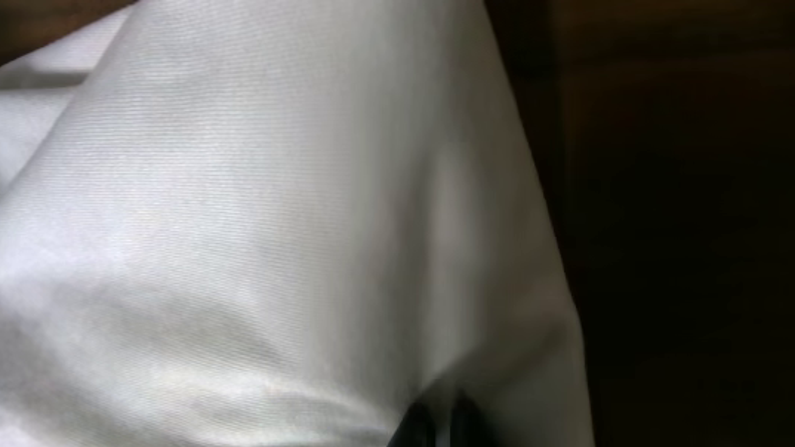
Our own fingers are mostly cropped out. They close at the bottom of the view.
<question>How much further along its pointing direction must the tool tip go to reach the level of the white fabric seen at x=265, y=261? (Unit: centimeters)</question>
<answer>2 cm</answer>
<question>Left or right: which way must the jaws travel to line up with the white fabric seen at x=265, y=261?</question>
<answer>left</answer>
<question>Would you say the end effector should go up or down, in its camera view, to point directly at the white fabric seen at x=265, y=261?</question>
<answer>up</answer>
